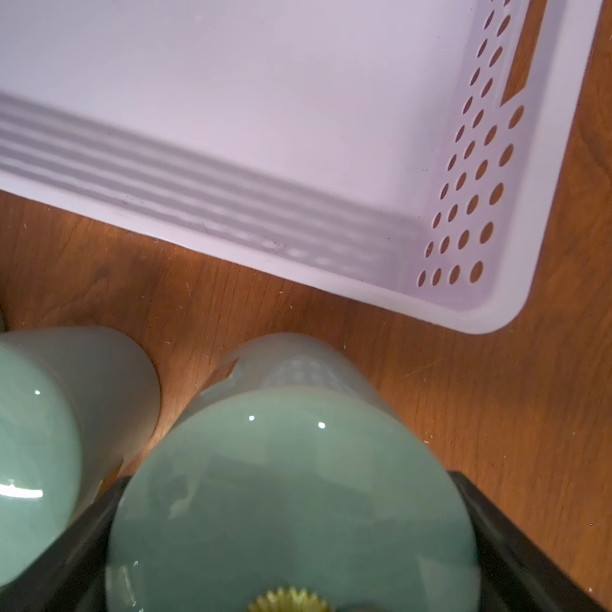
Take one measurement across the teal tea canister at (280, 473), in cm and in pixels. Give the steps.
Actual span ≈ 6.0 cm
Edges: (136, 473), (446, 473)
Span in the image = 446 − 136 = 310 px
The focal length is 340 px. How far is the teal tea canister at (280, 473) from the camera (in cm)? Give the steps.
Distance = focal length × actual span ÷ span in the image = 340 × 6.0 ÷ 310 = 6.6 cm
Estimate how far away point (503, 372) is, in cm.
20.0
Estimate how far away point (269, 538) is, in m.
0.060
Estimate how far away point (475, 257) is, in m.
0.137
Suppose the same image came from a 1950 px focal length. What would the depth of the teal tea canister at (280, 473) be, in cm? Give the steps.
Distance = focal length × actual span ÷ span in the image = 1950 × 6.0 ÷ 310 = 37.7 cm
